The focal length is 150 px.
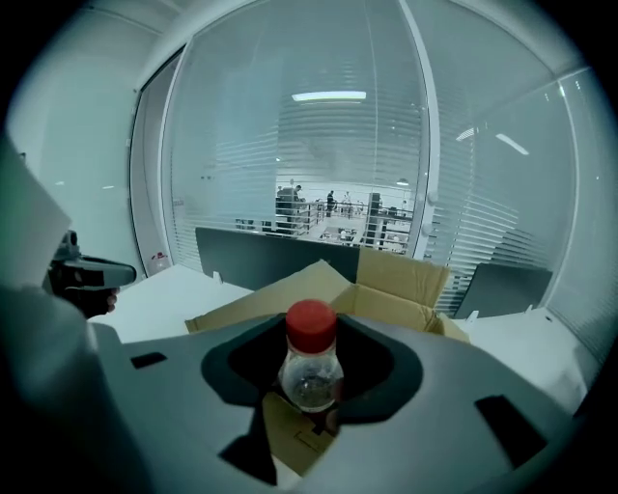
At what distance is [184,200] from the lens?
24.21 inches

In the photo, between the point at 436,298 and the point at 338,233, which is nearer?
the point at 436,298

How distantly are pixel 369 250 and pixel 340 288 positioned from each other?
9.8cm

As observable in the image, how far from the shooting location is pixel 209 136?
486 mm

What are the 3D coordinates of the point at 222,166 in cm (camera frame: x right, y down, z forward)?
(-37.2, -32.0, 51.9)

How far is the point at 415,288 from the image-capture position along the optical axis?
0.229 metres

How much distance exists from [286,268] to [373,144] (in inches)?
19.15

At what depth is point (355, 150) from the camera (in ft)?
1.282

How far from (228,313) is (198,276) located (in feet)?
2.104

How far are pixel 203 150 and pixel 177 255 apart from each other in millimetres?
639

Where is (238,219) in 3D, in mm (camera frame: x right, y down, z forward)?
(-306, -95, 571)

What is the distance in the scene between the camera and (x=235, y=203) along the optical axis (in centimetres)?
55.4

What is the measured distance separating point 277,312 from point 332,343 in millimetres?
129

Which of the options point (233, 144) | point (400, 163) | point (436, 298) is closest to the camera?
point (436, 298)

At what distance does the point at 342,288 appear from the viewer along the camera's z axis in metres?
0.294

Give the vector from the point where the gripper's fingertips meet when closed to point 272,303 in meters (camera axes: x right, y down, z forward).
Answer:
(-0.051, 0.041, 0.102)

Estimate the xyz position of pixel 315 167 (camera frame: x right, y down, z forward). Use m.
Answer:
(0.015, -0.242, 0.439)

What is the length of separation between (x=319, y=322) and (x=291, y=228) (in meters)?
0.454

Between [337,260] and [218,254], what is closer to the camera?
[337,260]

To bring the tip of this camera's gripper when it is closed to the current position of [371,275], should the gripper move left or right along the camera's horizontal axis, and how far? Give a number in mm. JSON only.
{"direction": "right", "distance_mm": 132}

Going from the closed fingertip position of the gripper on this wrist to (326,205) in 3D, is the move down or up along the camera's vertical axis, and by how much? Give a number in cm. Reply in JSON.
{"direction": "up", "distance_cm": 17.2}

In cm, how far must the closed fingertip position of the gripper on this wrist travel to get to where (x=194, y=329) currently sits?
14.4

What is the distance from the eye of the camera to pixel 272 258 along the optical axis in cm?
48.7

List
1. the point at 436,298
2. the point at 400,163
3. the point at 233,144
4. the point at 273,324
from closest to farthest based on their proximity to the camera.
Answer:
the point at 273,324 → the point at 436,298 → the point at 400,163 → the point at 233,144

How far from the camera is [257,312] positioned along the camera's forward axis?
0.611 feet

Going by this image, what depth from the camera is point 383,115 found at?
12.97 inches
